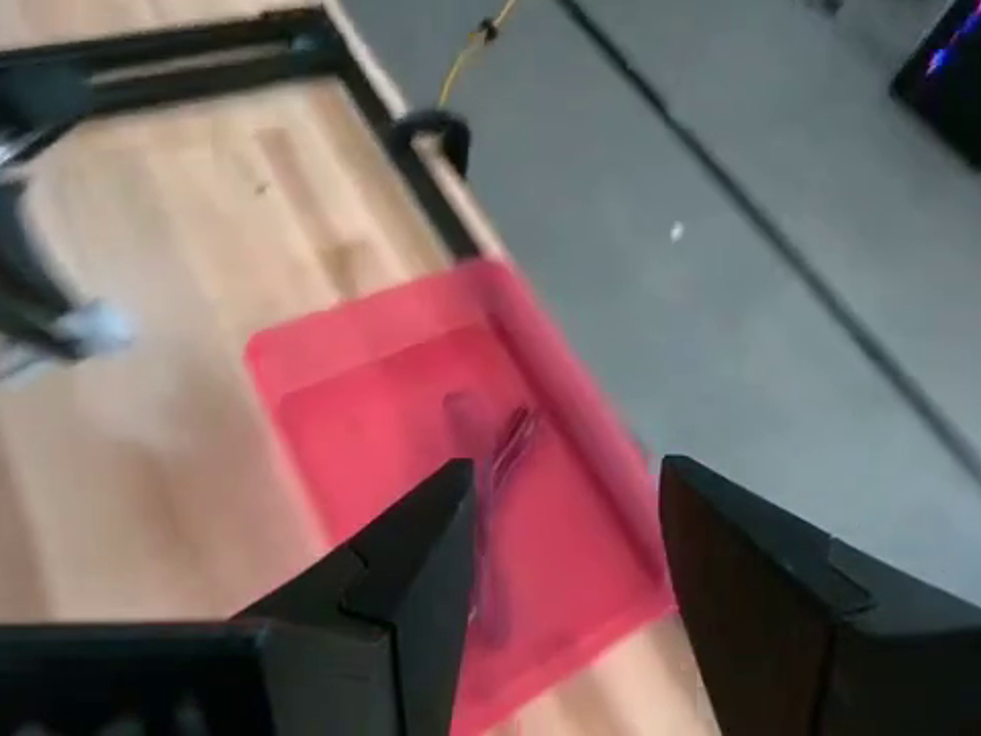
Looking down the gripper's axis, the fingertips are behind the pink tray seen at (358,369) by 13.6 inches.
The lateral correction needed for the pink tray seen at (358,369) is to the left.
